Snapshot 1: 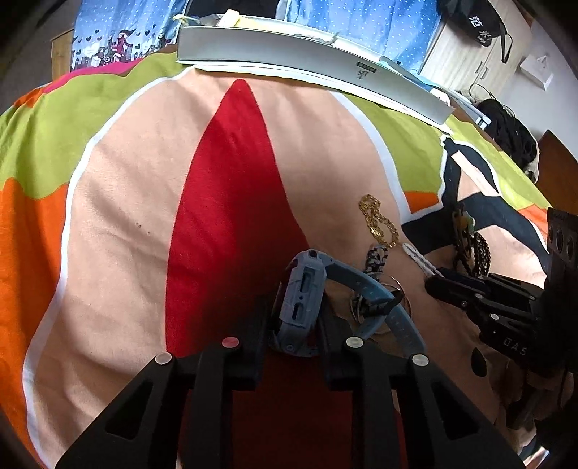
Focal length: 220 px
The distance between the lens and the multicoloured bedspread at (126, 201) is 0.10 m.
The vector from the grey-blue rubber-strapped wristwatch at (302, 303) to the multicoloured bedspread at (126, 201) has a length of 0.11 m.
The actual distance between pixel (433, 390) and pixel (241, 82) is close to 0.23 m.
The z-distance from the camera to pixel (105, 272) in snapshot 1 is 0.09 m.
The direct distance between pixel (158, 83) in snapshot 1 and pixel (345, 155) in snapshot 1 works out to 0.17 m.
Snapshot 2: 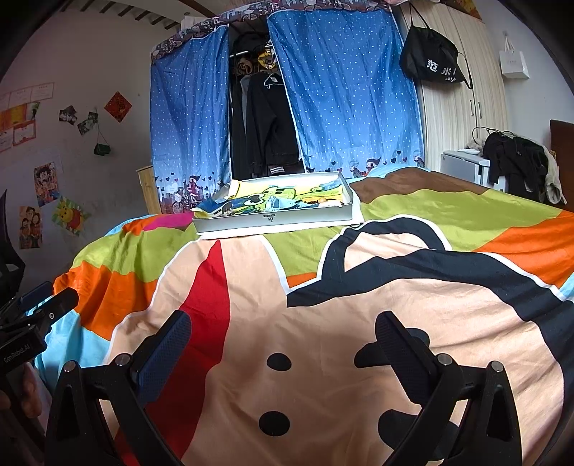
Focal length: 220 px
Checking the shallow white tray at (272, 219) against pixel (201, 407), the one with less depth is pixel (201, 407).
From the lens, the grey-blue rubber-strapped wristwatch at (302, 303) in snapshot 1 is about 0.10 m away.
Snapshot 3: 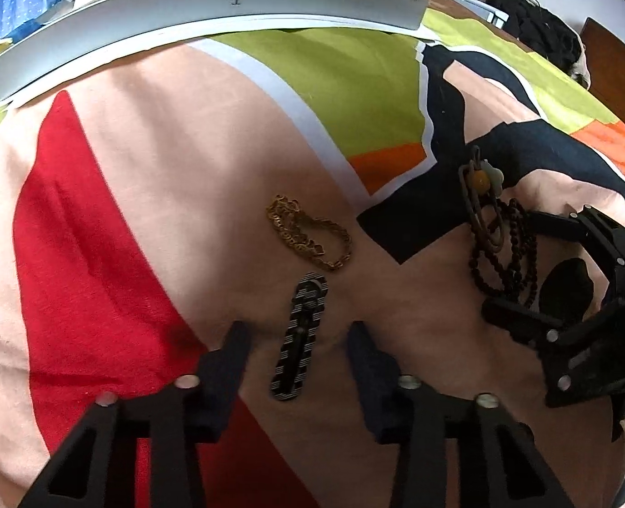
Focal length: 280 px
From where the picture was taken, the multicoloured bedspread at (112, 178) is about 0.11 m away.
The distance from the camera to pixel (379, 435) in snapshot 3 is 0.07 m.
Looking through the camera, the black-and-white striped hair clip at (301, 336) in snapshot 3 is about 0.12 m away.
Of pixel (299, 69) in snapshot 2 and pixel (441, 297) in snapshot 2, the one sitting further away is pixel (299, 69) in snapshot 2.
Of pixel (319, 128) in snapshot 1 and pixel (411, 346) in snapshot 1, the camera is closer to pixel (411, 346) in snapshot 1.
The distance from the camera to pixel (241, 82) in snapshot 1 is 0.15 m.
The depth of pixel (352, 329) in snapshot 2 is 0.28 m.
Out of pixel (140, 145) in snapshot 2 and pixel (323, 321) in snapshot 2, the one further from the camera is pixel (140, 145) in snapshot 2.
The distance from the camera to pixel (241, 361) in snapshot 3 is 0.09 m.
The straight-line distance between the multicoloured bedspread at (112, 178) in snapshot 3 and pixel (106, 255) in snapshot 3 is 0.04 m.
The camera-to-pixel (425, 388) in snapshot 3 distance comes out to 0.08 m.
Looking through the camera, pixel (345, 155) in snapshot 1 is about 0.17 m away.
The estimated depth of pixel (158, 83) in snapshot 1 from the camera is 0.12 m.
